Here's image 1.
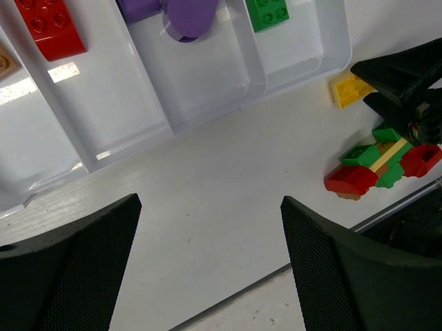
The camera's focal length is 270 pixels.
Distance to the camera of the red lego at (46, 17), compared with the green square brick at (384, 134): closer.
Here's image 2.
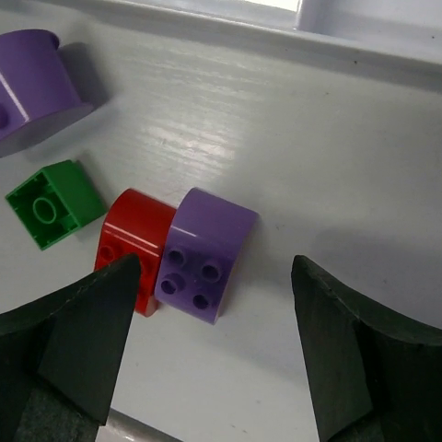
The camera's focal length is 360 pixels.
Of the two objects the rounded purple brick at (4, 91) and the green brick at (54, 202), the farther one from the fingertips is the rounded purple brick.
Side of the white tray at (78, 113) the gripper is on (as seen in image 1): right
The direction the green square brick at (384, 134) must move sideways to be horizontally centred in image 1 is left.
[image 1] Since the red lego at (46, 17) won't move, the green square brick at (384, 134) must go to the left in the image to meet it.
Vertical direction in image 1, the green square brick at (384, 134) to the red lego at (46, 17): up.
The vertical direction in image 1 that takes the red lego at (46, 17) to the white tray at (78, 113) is down.
